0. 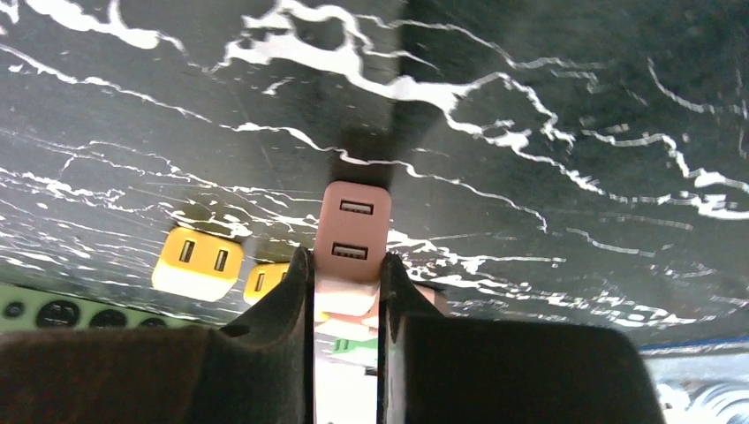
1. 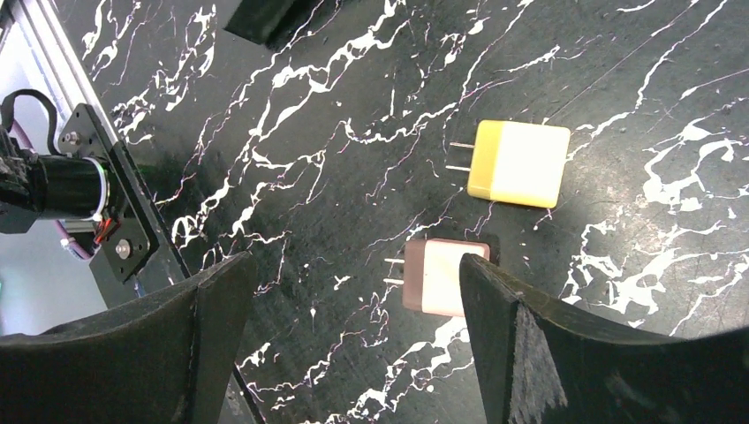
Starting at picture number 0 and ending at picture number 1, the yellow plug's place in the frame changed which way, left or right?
right

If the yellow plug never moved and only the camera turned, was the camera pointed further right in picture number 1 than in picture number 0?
no

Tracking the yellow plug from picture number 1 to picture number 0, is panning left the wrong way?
no

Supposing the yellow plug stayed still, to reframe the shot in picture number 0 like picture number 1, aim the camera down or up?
down

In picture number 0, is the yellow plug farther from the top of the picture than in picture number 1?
yes

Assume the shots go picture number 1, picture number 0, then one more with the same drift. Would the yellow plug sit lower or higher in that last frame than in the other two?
lower

